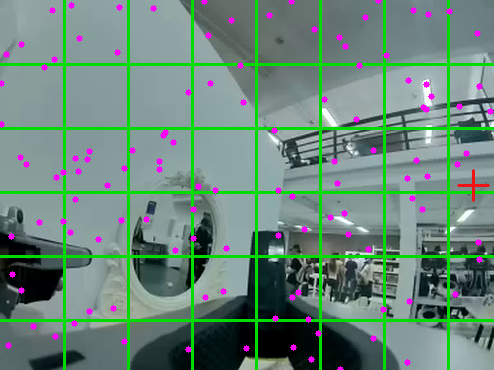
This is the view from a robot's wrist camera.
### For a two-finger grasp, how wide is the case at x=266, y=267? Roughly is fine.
20 millimetres.

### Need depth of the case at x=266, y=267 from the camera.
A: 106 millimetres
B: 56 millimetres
A

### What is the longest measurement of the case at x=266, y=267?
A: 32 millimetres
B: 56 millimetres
B

